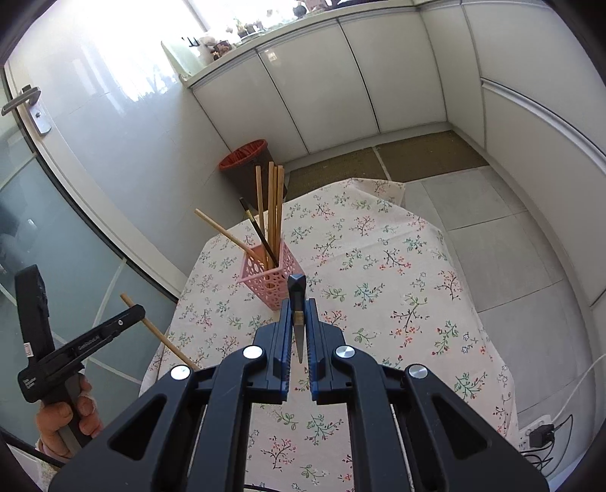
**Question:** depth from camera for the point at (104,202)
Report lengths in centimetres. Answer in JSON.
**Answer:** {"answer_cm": 40}

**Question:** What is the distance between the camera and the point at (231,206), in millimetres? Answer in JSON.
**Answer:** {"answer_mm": 1140}

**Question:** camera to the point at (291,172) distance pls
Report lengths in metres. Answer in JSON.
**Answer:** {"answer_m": 1.31}

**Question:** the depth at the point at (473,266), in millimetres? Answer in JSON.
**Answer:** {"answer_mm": 539}

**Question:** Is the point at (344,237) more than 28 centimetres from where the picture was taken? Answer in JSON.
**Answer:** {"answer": true}

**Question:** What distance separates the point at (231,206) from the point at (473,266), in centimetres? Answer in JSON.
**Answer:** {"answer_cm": 107}

